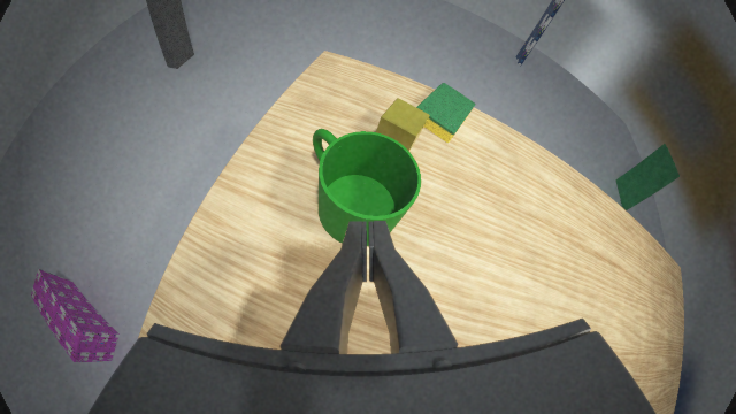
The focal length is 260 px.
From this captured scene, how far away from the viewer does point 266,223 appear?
9.95 inches

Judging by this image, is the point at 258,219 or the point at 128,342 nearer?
the point at 258,219

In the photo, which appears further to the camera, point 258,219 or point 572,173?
point 572,173

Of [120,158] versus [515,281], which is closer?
[515,281]

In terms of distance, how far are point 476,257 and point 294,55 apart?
204.3cm

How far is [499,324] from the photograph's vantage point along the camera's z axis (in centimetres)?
25.0

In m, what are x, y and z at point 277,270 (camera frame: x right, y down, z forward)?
(-0.088, 0.062, 0.235)

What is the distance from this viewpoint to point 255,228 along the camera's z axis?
0.248 metres

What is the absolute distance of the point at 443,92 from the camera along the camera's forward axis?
0.365m

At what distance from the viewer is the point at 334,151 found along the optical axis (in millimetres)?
227

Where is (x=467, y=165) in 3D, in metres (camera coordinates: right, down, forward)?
(0.140, -0.059, 0.340)

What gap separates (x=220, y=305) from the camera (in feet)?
0.683

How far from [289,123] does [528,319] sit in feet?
1.311

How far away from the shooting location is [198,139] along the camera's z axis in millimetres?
1263

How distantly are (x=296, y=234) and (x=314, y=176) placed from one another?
0.071m

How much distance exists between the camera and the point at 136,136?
1184 mm

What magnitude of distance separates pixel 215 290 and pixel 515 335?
1.110ft
